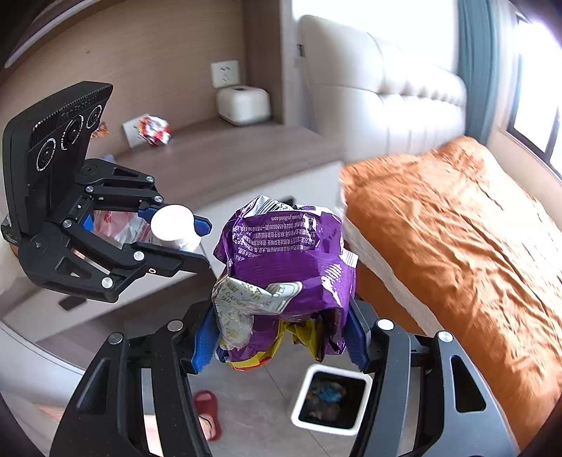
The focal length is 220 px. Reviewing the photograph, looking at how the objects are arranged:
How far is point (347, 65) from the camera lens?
521 mm

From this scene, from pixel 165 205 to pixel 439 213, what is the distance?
33.92 inches

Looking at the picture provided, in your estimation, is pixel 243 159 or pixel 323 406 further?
pixel 323 406

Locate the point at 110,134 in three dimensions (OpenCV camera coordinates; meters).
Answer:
(-0.506, -0.287, 0.443)

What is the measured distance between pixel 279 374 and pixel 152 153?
0.917 meters

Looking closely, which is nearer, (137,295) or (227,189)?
(227,189)

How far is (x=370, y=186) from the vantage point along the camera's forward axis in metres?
0.750

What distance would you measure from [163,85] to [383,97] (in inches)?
30.64

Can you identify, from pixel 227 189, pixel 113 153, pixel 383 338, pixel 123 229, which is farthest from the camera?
pixel 113 153

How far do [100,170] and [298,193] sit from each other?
1.133 feet

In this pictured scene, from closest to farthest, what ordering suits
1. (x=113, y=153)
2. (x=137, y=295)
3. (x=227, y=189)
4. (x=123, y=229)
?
(x=123, y=229)
(x=227, y=189)
(x=137, y=295)
(x=113, y=153)

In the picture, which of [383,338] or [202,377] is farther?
[202,377]

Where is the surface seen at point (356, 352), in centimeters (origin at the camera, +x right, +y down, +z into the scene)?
(2.9, 4.6, 6.9)

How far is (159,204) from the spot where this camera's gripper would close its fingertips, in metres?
0.111

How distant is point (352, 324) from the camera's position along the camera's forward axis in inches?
3.00

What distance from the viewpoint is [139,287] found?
34.5 centimetres

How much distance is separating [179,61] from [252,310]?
0.680 m

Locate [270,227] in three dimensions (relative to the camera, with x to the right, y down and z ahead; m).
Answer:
(-0.004, -0.001, 0.091)

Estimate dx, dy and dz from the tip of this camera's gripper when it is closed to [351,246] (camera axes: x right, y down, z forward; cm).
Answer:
(25.1, 2.1, 60.9)

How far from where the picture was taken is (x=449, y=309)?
0.445m

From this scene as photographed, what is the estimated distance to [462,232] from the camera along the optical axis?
588mm

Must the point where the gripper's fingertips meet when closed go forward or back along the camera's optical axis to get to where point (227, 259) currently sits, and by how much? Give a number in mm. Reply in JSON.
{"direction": "back", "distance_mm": 42}

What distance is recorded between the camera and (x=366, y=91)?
23.64 inches

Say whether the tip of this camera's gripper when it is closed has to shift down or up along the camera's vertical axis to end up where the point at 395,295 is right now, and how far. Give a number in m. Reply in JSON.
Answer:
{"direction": "down", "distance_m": 0.180}

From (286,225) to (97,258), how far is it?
116mm

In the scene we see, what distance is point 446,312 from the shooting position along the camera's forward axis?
449 mm

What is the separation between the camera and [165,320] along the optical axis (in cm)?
92.0
